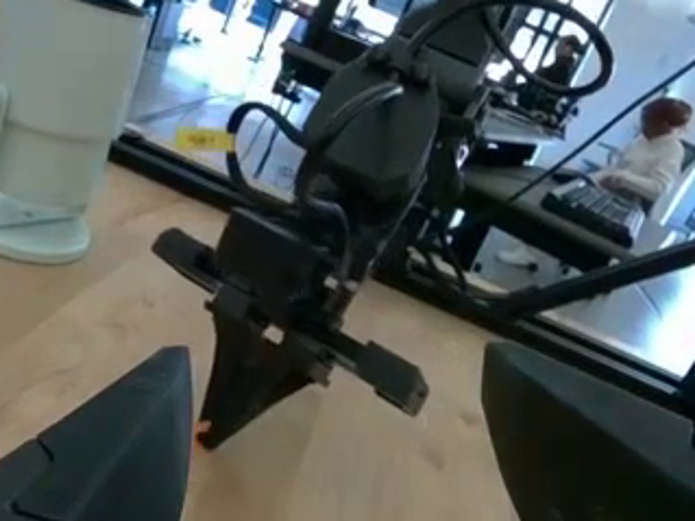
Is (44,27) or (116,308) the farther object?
(116,308)

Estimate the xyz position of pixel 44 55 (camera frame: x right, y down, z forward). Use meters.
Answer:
(-0.201, -0.136, 0.446)

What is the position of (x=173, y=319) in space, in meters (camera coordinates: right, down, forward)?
(-0.132, 0.044, 0.521)

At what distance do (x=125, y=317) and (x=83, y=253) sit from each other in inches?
3.30

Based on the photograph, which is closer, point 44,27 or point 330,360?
point 330,360

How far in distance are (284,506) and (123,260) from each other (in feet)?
0.903

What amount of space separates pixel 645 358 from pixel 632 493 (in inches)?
34.35

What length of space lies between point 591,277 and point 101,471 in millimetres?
790

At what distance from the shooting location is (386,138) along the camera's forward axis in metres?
0.345

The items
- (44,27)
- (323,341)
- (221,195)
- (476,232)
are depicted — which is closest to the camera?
(323,341)

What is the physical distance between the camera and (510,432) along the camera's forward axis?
0.100 m

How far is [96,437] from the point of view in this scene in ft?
0.238

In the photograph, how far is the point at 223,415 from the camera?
0.405 meters

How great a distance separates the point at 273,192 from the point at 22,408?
538mm

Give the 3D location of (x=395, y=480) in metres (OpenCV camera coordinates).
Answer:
(0.029, 0.139, 0.457)

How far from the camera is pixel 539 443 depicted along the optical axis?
3.63 inches

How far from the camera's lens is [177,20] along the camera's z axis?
15.378 feet

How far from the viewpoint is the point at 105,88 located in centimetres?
47.4

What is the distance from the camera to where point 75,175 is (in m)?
0.502

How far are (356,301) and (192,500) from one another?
36.5 centimetres

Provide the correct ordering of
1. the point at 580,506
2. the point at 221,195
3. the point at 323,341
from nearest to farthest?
the point at 580,506
the point at 323,341
the point at 221,195

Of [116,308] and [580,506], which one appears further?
[116,308]

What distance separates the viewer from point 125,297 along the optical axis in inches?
20.48
